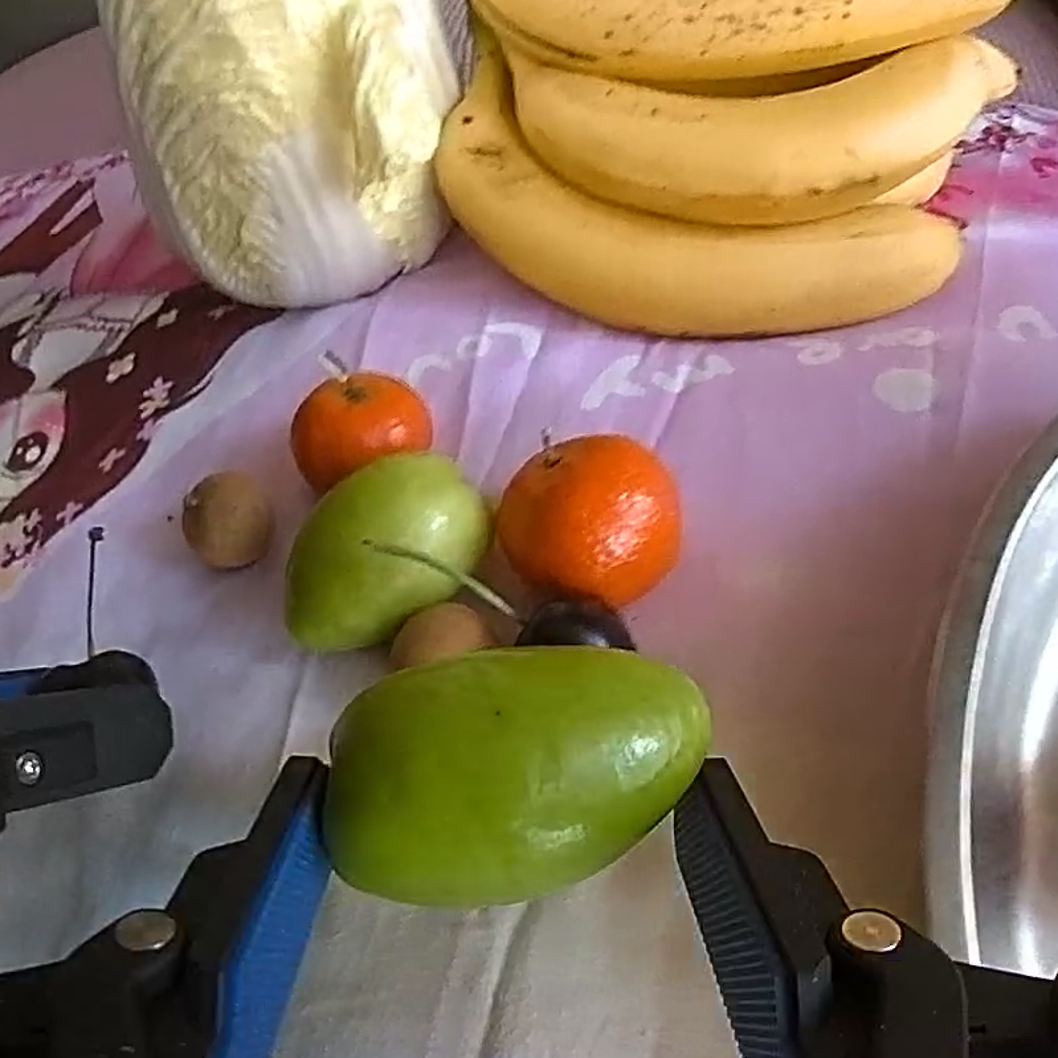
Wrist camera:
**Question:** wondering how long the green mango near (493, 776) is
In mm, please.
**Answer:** 54mm.

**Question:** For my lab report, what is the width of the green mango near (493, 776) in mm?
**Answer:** 37mm.

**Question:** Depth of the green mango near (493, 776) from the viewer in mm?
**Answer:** 106mm.

